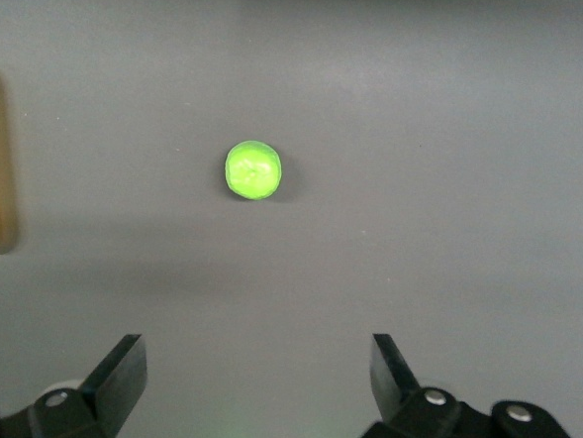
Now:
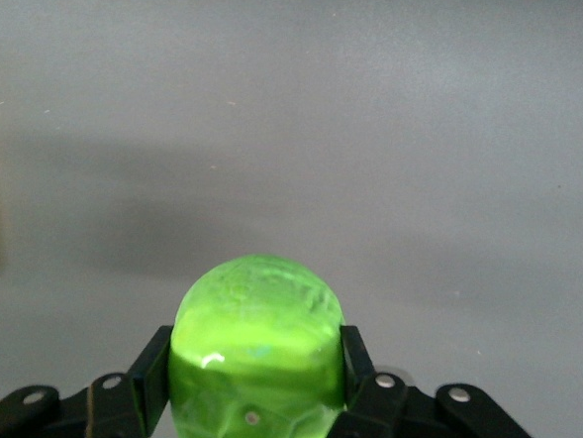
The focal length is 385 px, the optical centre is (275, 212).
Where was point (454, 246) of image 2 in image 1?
[355, 195]
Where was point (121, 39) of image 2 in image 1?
[108, 65]
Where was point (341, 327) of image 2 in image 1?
on the gripper
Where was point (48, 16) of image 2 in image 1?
[59, 53]
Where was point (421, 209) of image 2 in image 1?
[327, 169]
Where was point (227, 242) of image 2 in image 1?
[191, 205]
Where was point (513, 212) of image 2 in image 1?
[392, 167]
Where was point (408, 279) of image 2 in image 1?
[326, 224]
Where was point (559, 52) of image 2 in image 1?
[401, 55]
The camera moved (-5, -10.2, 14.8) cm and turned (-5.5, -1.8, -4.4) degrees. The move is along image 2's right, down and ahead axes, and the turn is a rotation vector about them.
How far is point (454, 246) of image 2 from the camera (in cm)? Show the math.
Match in image 1: (355, 195)
Lens distortion: small
Corrected for the turn = (355, 195) rotated by (5.5, 1.8, 4.4) degrees = (371, 164)
Disparity in x = 371 - 454 = -83 px
Pixels from centre = 371 - 275 = 96 px
Depth = (focal length × move right - pixels from centre × move ahead) / disparity = (385 × (-5) - 96 × 14.8) / (-83) = (-1925 - 1420.8) / (-83) = -3345.8 / (-83) = 40.3 cm
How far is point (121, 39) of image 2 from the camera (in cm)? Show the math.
Match in image 1: (108, 65)
Lens distortion: small
Corrected for the turn = (108, 65) rotated by (5.5, 1.8, 4.4) degrees = (129, 11)
Disparity in y = 11 - 39 = -28 px
Pixels from centre = 11 - 212 = -201 px
Depth = (focal length × move down - pixels from centre × move ahead) / disparity = (385 × (-10.2) - (-201) × 14.8) / (-28) = (-3927 - (-2974.8)) / (-28) = -952.2 / (-28) = 34.0 cm
